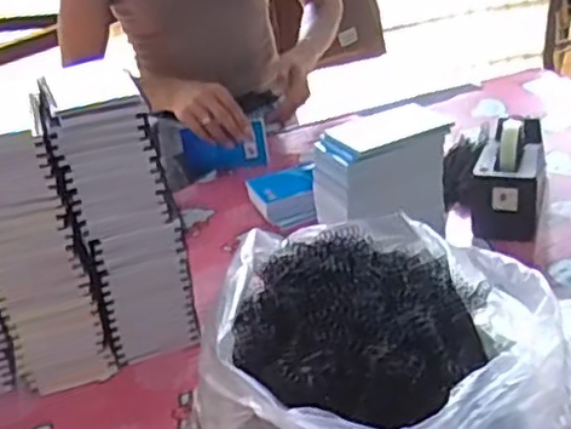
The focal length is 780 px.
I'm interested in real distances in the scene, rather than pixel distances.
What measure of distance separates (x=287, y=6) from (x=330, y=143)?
979 millimetres

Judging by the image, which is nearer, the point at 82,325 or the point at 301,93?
the point at 82,325

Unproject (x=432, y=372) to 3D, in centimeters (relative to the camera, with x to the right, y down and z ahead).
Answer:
(10.8, 11.6, 57.2)

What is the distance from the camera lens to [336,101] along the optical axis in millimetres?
2188

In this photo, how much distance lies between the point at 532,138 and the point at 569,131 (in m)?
0.200

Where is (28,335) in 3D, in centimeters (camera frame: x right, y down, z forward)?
(-26.1, 12.2, 79.0)

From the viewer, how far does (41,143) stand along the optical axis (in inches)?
28.05

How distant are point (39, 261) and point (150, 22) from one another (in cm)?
70.4

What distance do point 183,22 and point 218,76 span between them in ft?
0.380

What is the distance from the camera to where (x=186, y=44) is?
1.394 meters

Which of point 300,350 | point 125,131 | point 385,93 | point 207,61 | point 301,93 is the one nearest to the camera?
point 300,350

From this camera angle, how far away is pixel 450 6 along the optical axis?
2.123m

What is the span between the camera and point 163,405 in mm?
774

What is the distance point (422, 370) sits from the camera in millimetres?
566

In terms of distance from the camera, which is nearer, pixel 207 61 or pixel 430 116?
pixel 430 116

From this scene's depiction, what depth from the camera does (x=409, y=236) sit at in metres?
0.805

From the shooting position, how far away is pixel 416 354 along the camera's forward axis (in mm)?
570

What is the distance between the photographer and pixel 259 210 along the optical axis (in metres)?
1.085

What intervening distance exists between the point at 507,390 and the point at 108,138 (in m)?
0.428

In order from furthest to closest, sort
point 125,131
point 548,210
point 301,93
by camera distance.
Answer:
point 301,93, point 548,210, point 125,131

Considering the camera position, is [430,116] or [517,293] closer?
[517,293]

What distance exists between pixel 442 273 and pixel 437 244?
0.190 ft

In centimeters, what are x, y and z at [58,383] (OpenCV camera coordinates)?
(-24.0, 17.8, 82.3)
